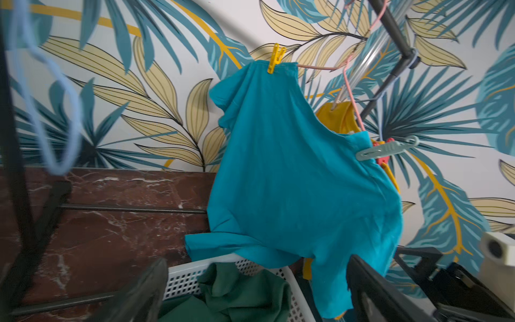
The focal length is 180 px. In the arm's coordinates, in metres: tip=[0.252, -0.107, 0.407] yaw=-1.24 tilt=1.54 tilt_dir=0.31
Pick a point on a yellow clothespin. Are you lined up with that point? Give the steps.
Yellow clothespin: pixel (278, 52)
Going straight down, the gripper lands: below the picture
Offset right in the picture ~ -0.004 m
Offset up in the picture ~ 0.380 m
Picture right, in the arm's axes = (cos(yaw), sin(yaw)) = (cos(-1.24), sin(-1.24)) = (0.325, -0.946)
Picture up, in the arm's axes = (-sin(yaw), cos(yaw)) = (0.946, 0.325)
Move = offset right * picture right + offset up * picture up = -0.004 * (0.325, -0.946) + 0.380 * (0.946, 0.325) = (0.358, 0.127) m
Target = tip + move = (0.252, -0.107) + (0.358, 0.127) = (0.610, 0.020) m
Length of the move = sqrt(0.358**2 + 0.127**2) = 0.380 m
Lined up (within 0.02 m)? 0.380 >= 0.02, so no
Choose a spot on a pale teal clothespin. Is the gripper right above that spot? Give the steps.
Pale teal clothespin: pixel (392, 148)
Going straight down, the gripper lands: below the picture
Offset right in the picture ~ 0.163 m
Offset up in the picture ~ 0.155 m
Picture right, in the arm's axes = (cos(yaw), sin(yaw)) = (cos(-1.24), sin(-1.24)) = (0.325, -0.946)
Picture up, in the arm's axes = (-sin(yaw), cos(yaw)) = (0.946, 0.325)
Move = offset right * picture right + offset up * picture up = 0.163 * (0.325, -0.946) + 0.155 * (0.946, 0.325) = (0.200, -0.104) m
Target = tip + move = (0.252, -0.107) + (0.200, -0.104) = (0.452, -0.211) m
Length of the move = sqrt(0.200**2 + (-0.104)**2) = 0.225 m
Lined up (within 0.02 m)? 0.225 >= 0.02, so no
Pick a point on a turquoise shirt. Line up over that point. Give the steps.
Turquoise shirt: pixel (299, 201)
Going straight down, the gripper lands: below the picture
Offset right in the picture ~ 0.150 m
Offset up in the picture ~ 0.222 m
Picture right, in the arm's axes = (cos(yaw), sin(yaw)) = (cos(-1.24), sin(-1.24)) = (0.325, -0.946)
Picture up, in the arm's axes = (-sin(yaw), cos(yaw)) = (0.946, 0.325)
Move = offset right * picture right + offset up * picture up = 0.150 * (0.325, -0.946) + 0.222 * (0.946, 0.325) = (0.259, -0.070) m
Target = tip + move = (0.252, -0.107) + (0.259, -0.070) = (0.511, -0.177) m
Length of the move = sqrt(0.259**2 + (-0.070)**2) = 0.268 m
Lined up before the move (within 0.02 m)? 0.268 >= 0.02, so no
